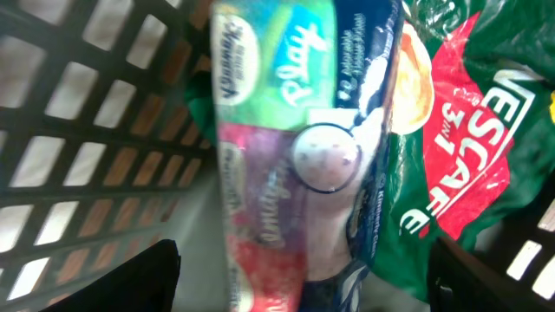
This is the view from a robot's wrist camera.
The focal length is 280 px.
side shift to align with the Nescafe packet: 10 centimetres to the right
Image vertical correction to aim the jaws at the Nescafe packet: up
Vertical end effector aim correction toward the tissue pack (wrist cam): up
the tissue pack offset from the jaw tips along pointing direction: 3 centimetres
